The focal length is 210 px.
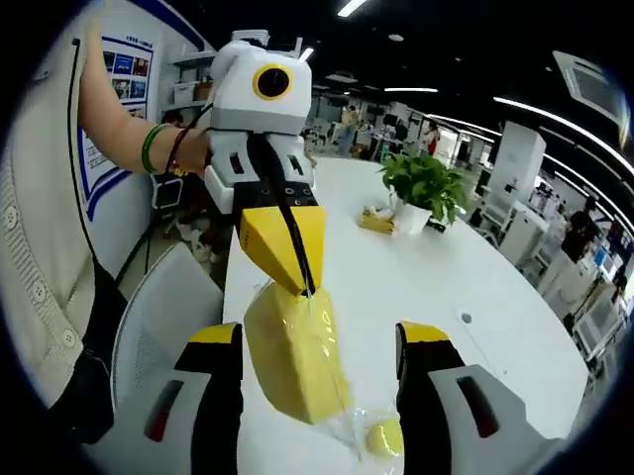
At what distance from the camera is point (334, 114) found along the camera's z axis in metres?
5.480

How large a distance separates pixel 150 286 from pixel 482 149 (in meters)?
6.476

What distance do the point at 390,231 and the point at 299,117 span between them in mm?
676

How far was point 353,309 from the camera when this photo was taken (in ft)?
1.514

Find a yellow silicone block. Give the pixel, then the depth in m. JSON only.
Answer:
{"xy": [291, 361], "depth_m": 0.097}

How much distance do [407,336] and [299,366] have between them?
0.190ft

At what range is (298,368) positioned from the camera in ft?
0.310

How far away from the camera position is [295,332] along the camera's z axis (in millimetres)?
103

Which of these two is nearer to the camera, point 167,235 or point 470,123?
point 167,235

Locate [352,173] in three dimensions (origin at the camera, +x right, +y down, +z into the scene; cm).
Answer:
(24.2, -44.1, 145.9)

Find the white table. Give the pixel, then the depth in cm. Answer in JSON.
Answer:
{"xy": [416, 277], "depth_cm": 57.6}

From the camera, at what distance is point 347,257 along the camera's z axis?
0.624 meters

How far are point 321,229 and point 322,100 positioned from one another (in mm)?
6477

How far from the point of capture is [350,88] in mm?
5059

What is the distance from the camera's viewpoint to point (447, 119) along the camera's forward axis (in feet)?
15.221

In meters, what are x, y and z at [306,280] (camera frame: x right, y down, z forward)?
(-0.006, 0.023, 0.101)

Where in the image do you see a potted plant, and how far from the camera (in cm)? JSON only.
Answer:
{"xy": [428, 194], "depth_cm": 66.2}

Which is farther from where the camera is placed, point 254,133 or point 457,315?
point 457,315

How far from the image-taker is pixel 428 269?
614mm

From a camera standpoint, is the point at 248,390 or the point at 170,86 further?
the point at 170,86
